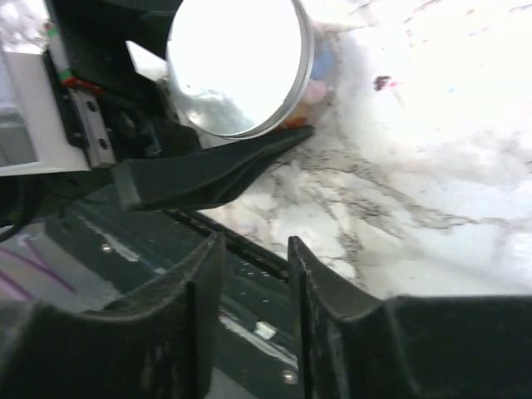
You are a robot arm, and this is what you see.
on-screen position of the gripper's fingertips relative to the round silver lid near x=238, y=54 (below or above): below
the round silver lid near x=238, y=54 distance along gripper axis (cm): 8.0
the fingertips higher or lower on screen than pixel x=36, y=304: higher
